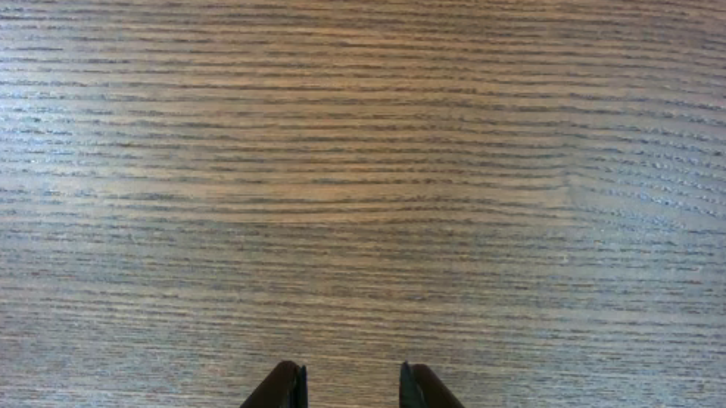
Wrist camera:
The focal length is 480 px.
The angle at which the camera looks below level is 85 deg.
